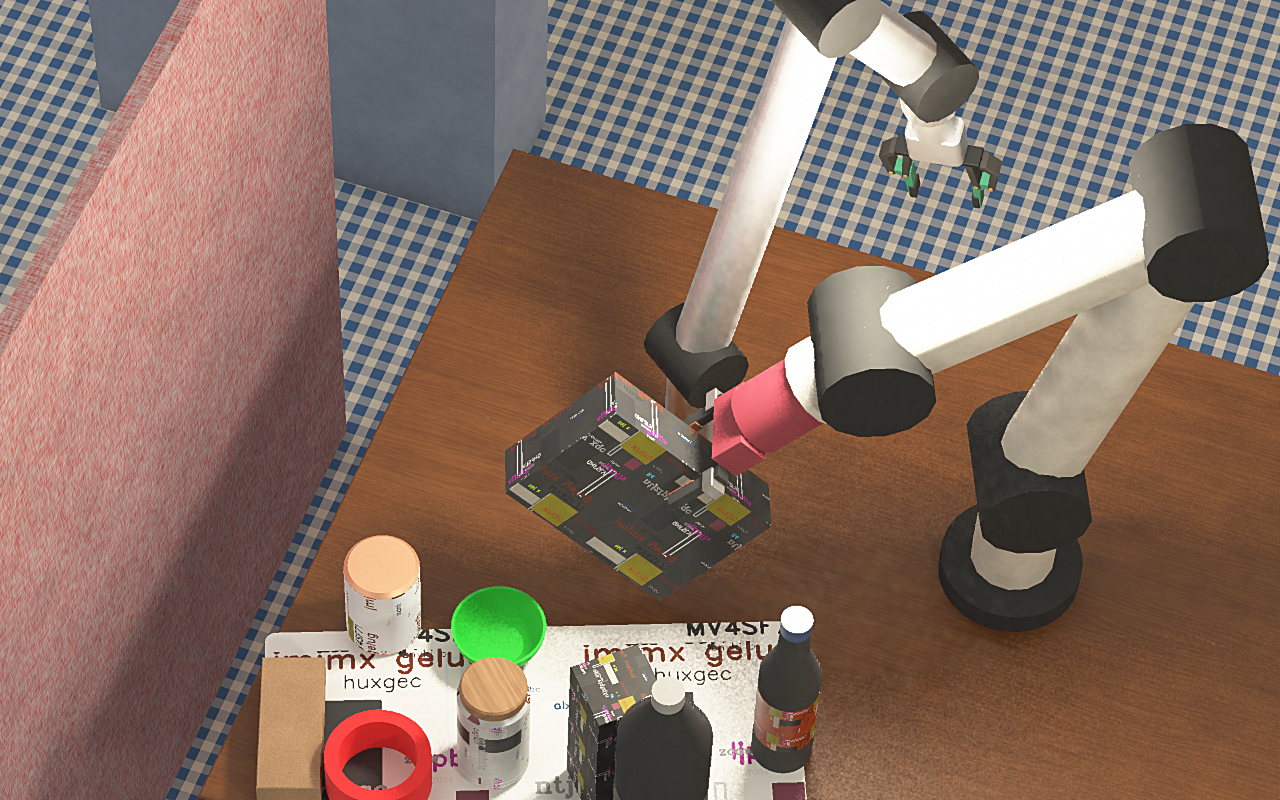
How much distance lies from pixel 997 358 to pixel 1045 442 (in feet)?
1.353

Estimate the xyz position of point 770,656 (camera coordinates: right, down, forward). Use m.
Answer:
(0.123, 0.242, 3.664)

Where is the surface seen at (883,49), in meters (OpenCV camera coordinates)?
(0.225, -0.323, 3.583)

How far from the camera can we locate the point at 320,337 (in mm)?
4553

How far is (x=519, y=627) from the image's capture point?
3.860 metres

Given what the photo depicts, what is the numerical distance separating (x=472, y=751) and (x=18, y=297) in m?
0.615

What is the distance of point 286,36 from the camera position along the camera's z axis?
405.9 centimetres

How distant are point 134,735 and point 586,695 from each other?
85.8 cm

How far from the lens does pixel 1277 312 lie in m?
4.963

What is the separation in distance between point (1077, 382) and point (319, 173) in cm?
108.3

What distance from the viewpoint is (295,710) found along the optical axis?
3.765 metres

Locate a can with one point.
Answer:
(382, 594)

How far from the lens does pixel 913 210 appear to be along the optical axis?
5041mm

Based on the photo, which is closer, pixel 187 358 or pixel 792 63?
pixel 792 63

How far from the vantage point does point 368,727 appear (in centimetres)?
374.8

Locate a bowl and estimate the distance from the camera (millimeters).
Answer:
[499,625], 3863 millimeters

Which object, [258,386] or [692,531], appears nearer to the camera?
[692,531]

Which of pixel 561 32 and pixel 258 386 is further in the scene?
pixel 561 32

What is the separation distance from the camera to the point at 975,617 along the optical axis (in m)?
3.879
